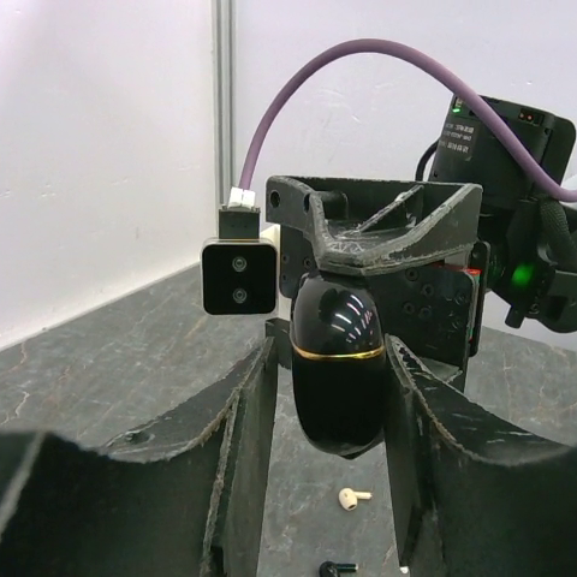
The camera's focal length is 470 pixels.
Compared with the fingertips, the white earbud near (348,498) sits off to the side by 1.3 cm right.
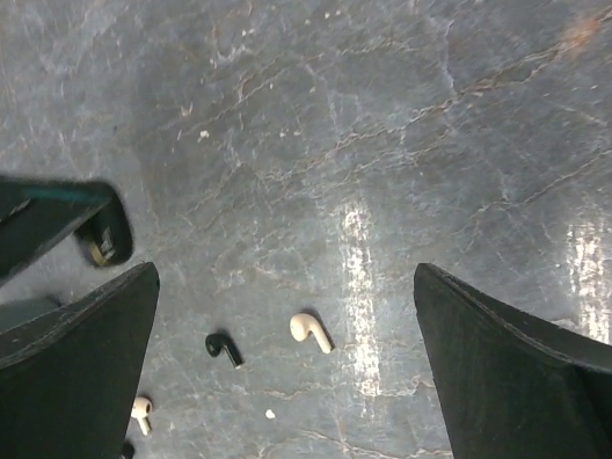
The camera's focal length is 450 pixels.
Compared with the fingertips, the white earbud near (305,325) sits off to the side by 1.1 cm right.
